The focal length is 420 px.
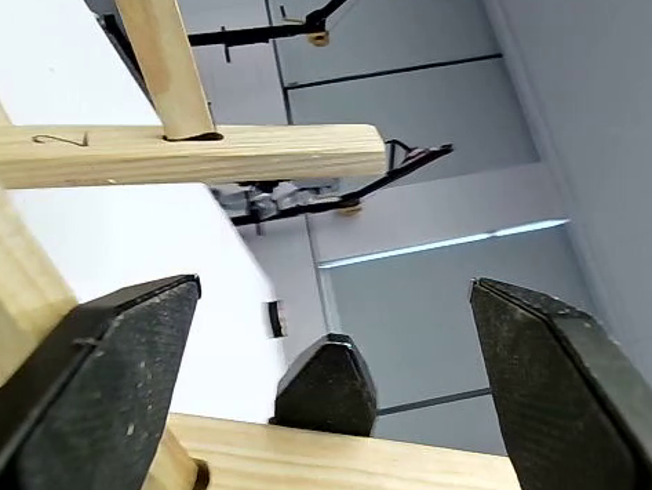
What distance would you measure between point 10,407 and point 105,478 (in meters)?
0.020

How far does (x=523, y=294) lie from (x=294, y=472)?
0.095 metres

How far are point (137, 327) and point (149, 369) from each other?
1.0 centimetres

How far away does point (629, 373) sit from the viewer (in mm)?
59

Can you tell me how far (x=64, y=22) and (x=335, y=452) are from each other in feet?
1.367

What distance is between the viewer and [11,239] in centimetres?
7.1

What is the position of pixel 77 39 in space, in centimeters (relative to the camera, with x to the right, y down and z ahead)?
(-22.4, -18.6, 39.3)

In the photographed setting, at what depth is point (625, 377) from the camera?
0.191 feet

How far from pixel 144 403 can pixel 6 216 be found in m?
0.039

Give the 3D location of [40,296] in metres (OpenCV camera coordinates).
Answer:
(-0.049, 0.009, 0.075)

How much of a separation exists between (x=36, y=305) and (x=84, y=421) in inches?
0.96

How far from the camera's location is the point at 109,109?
434 millimetres

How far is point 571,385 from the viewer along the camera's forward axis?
6.1 centimetres

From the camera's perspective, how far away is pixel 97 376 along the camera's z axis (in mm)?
63

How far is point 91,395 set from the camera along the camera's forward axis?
2.46 inches

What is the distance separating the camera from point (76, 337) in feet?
0.215

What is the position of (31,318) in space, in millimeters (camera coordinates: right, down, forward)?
(-49, 12, 72)

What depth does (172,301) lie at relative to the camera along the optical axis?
0.287 feet
